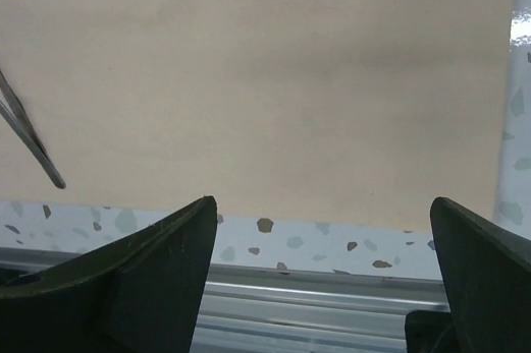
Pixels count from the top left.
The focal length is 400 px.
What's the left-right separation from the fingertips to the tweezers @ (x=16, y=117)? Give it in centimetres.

22.7 centimetres left

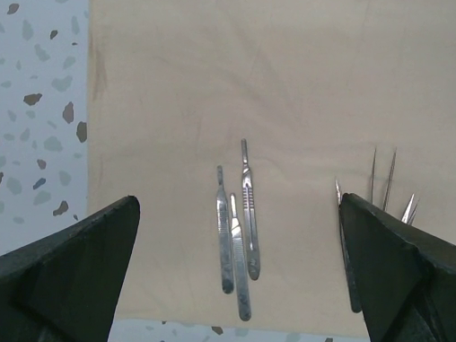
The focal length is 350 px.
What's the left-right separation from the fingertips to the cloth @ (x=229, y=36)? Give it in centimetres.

1.9 centimetres left

